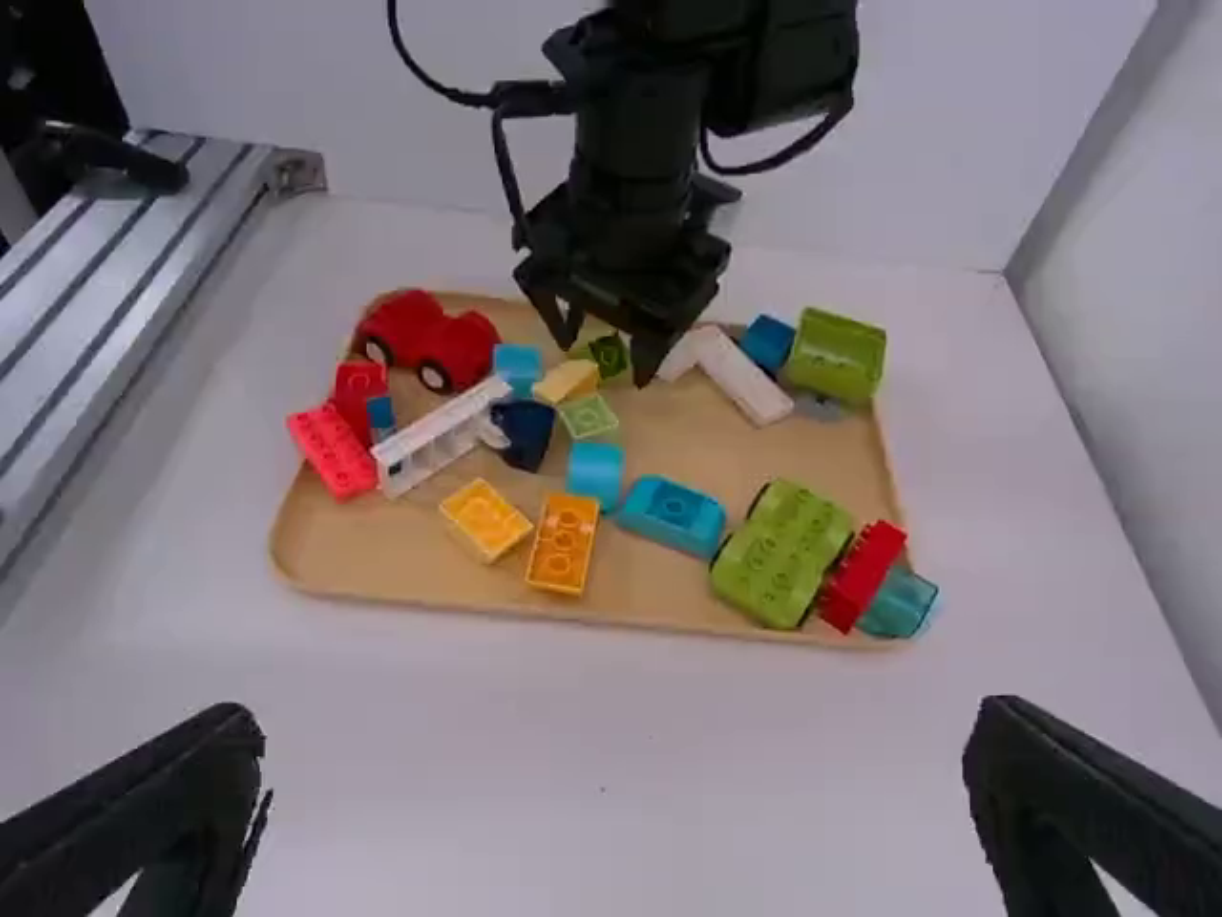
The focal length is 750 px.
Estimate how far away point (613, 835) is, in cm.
35.4
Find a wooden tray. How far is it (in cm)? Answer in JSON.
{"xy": [379, 549], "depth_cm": 43.6}
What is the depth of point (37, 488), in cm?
40.2
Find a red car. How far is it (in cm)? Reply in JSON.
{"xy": [409, 333], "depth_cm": 51.5}
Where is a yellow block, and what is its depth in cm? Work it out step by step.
Position in the image: (482, 516)
Edge pixels: (462, 541), (504, 499)
Apparent size = sqrt((504 - 462)**2 + (541 - 499)**2) = 59 px
Actual size ~ 3.5 cm
Depth = focal length * actual size / apparent size = 750 * 3.5 / 59 = 44.5 cm
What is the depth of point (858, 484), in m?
0.509
